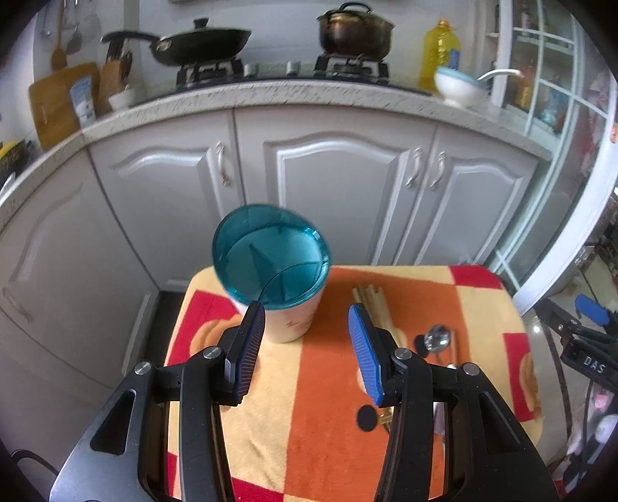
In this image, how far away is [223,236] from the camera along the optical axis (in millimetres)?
245

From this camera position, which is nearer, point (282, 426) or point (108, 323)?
point (282, 426)

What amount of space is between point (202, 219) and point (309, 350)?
1.562 ft

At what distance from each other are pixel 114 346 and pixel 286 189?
28.35 inches

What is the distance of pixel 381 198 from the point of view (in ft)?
1.867

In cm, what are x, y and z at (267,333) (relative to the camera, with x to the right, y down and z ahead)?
(-4.4, 9.5, 26.8)

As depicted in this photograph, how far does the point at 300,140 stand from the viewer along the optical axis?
1.516 ft

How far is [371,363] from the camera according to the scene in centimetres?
7.7

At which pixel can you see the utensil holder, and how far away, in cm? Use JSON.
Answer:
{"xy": [277, 285], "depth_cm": 26.0}

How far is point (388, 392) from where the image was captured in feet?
0.209

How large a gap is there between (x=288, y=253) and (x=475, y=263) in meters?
0.839

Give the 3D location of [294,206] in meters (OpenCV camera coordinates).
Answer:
(-0.027, -0.114, 0.584)

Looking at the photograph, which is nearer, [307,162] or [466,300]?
[466,300]

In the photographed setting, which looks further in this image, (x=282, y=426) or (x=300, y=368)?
(x=300, y=368)

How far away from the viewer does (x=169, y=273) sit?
0.781m

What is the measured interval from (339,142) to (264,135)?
15.9cm

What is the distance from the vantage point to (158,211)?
22.52 inches

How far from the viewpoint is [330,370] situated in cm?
27.1
